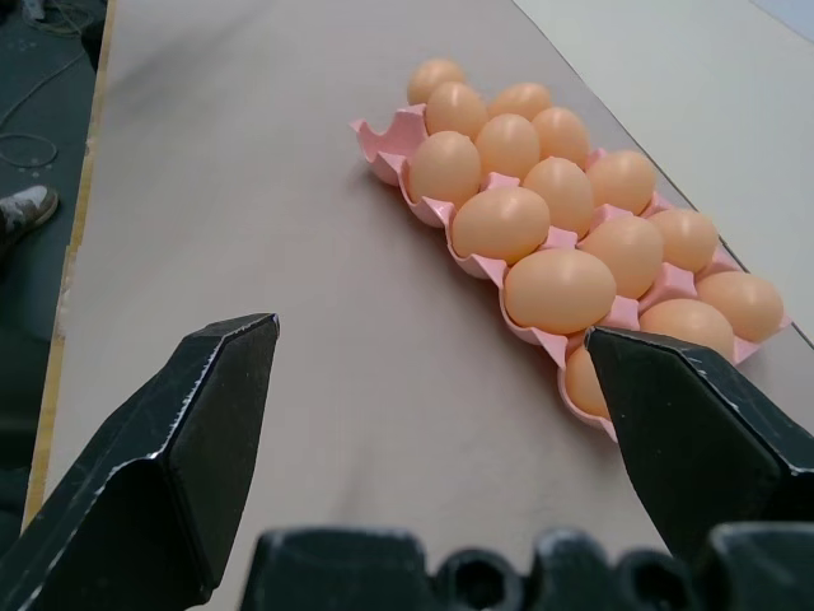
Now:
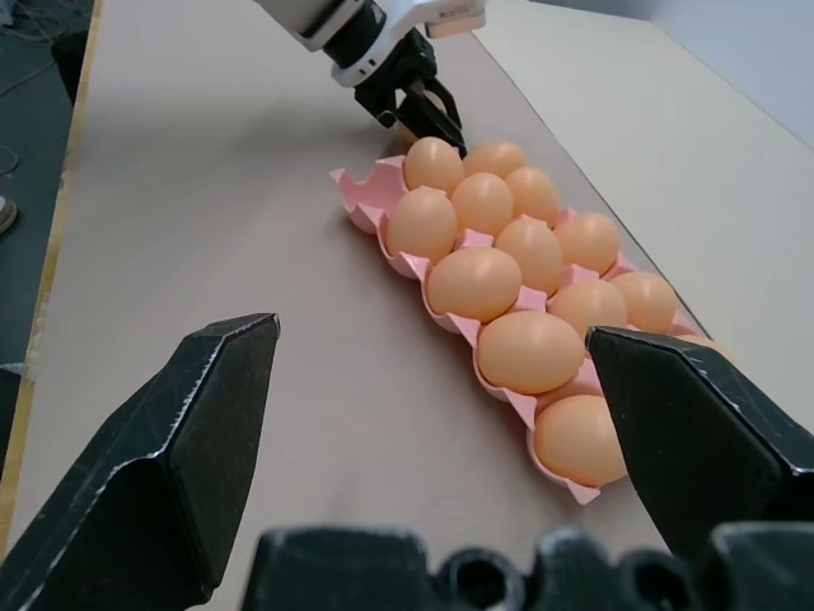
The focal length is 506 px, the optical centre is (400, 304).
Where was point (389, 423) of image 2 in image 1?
[416, 368]
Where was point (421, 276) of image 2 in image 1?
[445, 221]
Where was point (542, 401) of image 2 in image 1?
[573, 341]
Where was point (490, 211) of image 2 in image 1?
[516, 154]
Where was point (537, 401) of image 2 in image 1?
[568, 341]
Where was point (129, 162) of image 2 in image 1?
[149, 124]
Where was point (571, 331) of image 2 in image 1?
[603, 267]
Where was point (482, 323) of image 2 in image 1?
[508, 265]
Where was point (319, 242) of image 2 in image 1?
[341, 194]
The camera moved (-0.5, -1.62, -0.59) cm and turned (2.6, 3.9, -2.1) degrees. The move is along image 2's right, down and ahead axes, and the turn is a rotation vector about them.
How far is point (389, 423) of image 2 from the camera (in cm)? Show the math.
Same point in image 1: (416, 368)
Lens distortion: small
Without the rotation = (416, 368) rotated by (-2.6, -3.9, 2.1) degrees = (379, 391)
Disparity in y = 391 − 423 = -32 px
Pixels from centre = 391 − 304 = 87 px
Depth = (focal length × move down − pixels from centre × move ahead) ÷ disparity = (506 × (-1.62) − 87 × (-0.59)) ÷ (-32) = (-819.72 − (-51.33)) ÷ (-32) = -768.39 ÷ (-32) = 24.0 cm
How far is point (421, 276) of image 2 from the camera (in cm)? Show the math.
Same point in image 1: (445, 221)
Lens distortion: small
Without the rotation = (445, 221) rotated by (-2.6, -3.9, 2.1) degrees = (413, 246)
Disparity in y = 246 − 276 = -30 px
Pixels from centre = 246 − 304 = -58 px
Depth = (focal length × move down − pixels from centre × move ahead) ÷ disparity = (506 × (-1.62) − (-58) × (-0.59)) ÷ (-30) = (-819.72 − 34.22) ÷ (-30) = -853.94 ÷ (-30) = 28.5 cm
